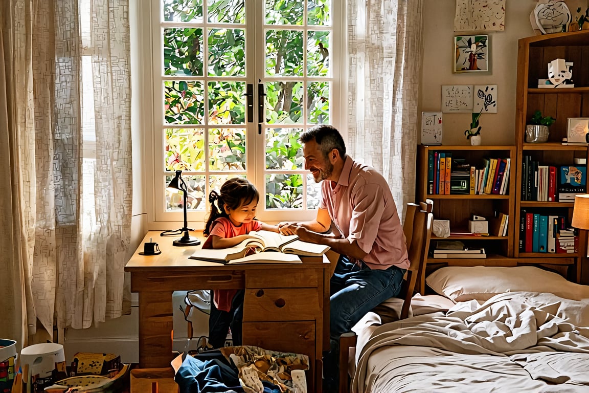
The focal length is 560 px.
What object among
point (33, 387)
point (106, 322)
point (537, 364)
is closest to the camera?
point (537, 364)

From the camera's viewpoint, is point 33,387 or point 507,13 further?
point 507,13

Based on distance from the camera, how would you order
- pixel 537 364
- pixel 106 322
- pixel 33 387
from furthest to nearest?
pixel 106 322
pixel 33 387
pixel 537 364

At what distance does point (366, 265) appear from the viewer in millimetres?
2727

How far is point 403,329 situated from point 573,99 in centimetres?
199

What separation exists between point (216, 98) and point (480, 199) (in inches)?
67.6

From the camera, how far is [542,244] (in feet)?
10.9

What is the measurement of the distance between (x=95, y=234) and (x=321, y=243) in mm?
1218

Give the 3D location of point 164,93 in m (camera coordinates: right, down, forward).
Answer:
(-0.77, -0.61, 3.32)

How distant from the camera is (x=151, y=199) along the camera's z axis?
3363mm

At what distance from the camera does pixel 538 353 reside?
219cm

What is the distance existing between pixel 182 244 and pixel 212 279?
435 mm

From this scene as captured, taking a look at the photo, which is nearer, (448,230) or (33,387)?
(33,387)

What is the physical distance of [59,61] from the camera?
9.45 ft

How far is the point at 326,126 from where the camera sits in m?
2.81

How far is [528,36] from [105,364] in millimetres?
2994

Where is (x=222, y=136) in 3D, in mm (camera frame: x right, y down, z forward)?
(-431, -360, 3369)

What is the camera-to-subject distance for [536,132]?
3.29 meters

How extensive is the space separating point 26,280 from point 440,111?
8.14 ft

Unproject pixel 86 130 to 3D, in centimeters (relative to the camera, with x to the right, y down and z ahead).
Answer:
(-112, -36, 302)

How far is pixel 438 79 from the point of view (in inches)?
134

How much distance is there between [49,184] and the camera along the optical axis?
287 centimetres

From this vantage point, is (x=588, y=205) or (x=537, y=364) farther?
(x=588, y=205)
